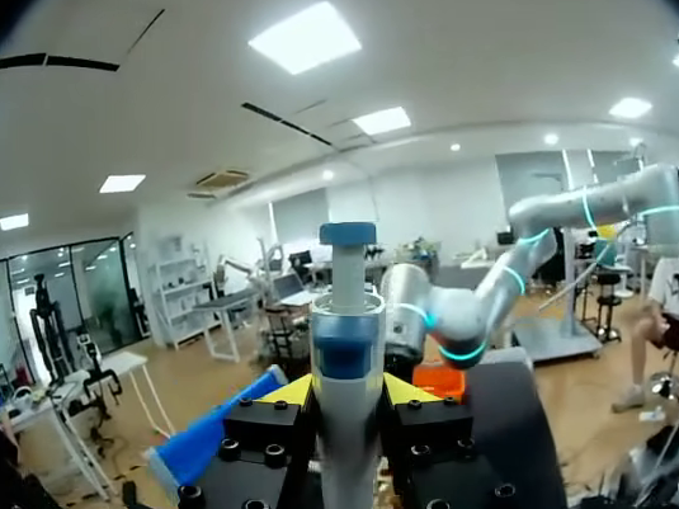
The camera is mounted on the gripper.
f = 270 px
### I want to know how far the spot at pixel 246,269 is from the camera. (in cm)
Around 292.3 cm

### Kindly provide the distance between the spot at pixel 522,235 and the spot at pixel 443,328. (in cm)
Around 39.0 cm

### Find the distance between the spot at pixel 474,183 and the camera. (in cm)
Around 469.5 cm

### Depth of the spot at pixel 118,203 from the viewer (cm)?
Around 338.1 cm

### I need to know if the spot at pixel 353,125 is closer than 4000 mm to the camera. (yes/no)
Yes

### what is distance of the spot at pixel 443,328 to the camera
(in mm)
Around 428 mm

